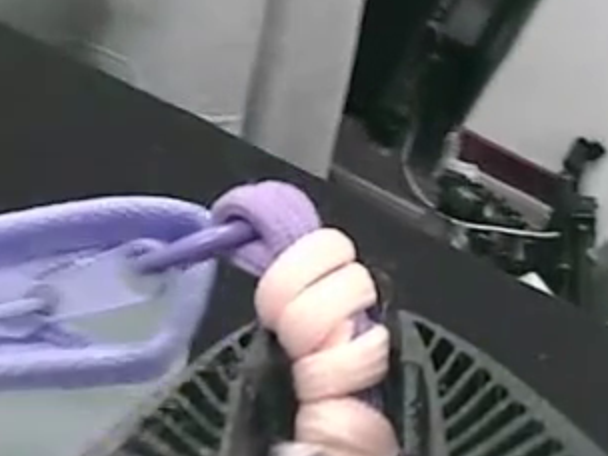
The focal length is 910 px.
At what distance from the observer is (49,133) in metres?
0.444

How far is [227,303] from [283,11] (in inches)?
13.83

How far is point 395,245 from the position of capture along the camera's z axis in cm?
46.3

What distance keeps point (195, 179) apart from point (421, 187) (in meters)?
1.007

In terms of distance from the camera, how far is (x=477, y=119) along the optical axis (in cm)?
164.1

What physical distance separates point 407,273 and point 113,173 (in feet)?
0.489

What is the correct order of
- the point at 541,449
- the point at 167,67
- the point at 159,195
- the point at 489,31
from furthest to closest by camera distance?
the point at 489,31 > the point at 167,67 > the point at 159,195 > the point at 541,449

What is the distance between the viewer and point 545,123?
1.552 m

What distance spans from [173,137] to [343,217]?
9.5 cm

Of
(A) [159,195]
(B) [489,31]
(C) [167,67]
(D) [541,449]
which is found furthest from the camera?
(B) [489,31]

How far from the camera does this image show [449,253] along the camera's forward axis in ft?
1.542

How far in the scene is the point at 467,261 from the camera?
1.539 feet

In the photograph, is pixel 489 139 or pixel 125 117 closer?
pixel 125 117

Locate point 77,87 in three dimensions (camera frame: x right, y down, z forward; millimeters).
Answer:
(-114, -71, 471)

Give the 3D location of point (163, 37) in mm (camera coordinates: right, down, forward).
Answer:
(-104, -142, 681)

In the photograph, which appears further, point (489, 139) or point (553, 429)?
point (489, 139)

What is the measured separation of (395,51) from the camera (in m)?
1.526

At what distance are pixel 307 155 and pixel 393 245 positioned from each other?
331mm

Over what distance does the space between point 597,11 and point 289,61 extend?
86.7cm

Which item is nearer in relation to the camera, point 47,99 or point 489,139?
point 47,99

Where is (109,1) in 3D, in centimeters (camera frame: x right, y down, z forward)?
(-14.4, -16.9, 68.8)

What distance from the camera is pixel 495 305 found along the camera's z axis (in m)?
0.454

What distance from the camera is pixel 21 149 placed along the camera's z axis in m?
0.432
